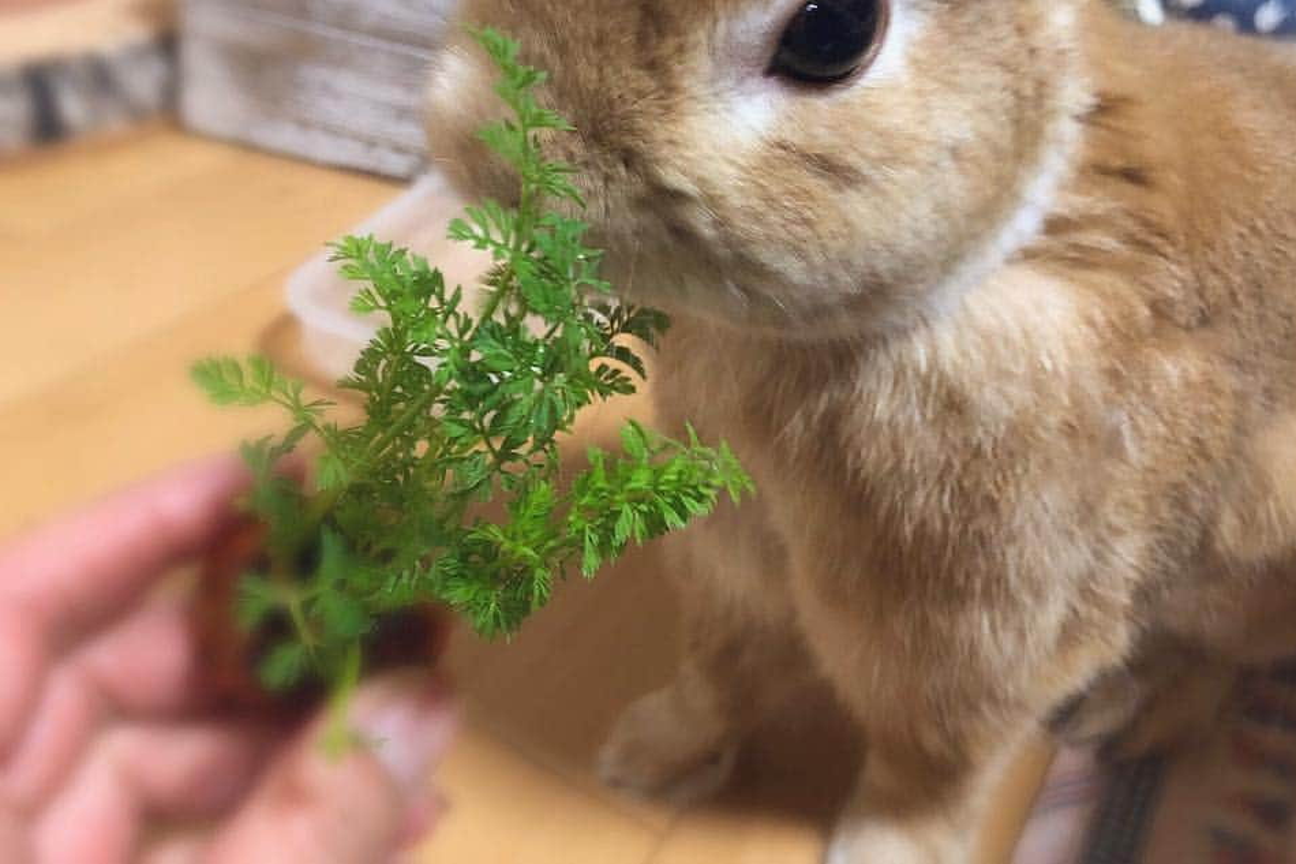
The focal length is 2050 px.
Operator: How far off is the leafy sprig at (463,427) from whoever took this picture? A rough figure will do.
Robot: 0.24 meters
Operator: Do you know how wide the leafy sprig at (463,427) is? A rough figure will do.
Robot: 0.06 meters
